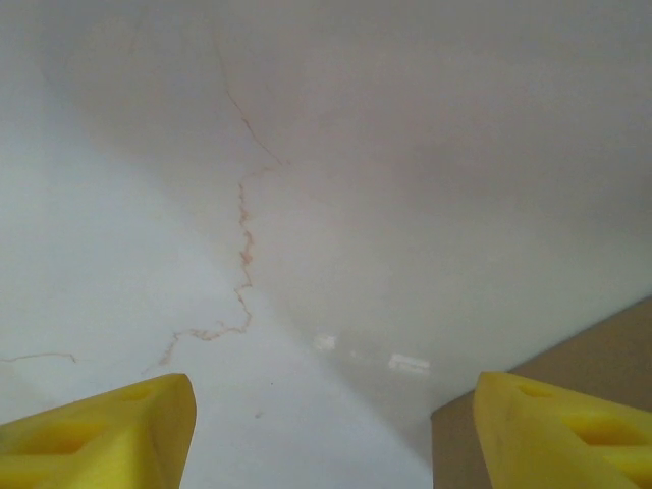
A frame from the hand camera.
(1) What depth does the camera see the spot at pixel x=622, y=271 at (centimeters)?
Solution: 18.0 centimeters
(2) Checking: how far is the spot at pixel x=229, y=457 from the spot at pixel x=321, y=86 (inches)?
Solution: 9.0 inches
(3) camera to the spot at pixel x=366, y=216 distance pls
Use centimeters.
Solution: 20.2 centimeters
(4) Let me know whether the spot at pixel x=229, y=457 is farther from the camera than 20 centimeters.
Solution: yep
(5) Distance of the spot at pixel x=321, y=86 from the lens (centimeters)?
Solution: 19.5 centimeters
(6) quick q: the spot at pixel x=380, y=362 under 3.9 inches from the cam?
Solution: nope
